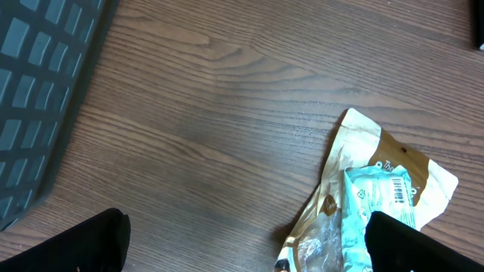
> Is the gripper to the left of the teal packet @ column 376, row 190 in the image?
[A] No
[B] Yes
B
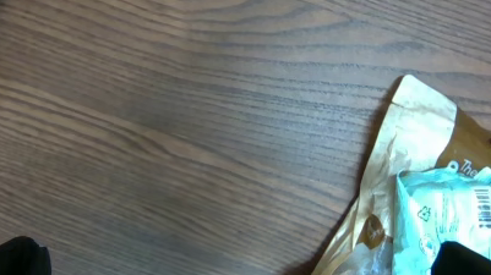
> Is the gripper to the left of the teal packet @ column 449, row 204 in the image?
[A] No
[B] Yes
B
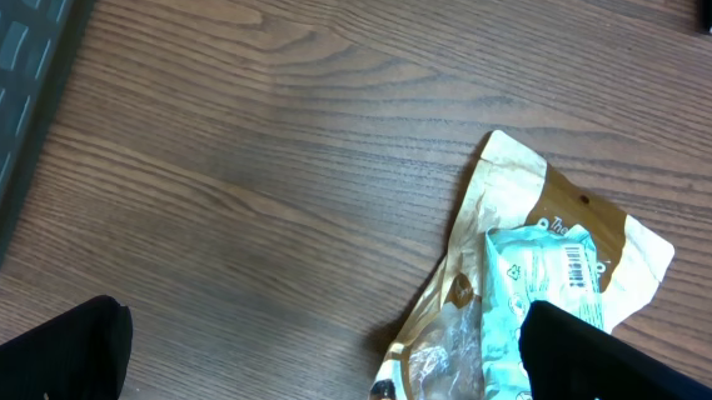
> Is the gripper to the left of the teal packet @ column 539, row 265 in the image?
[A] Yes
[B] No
A
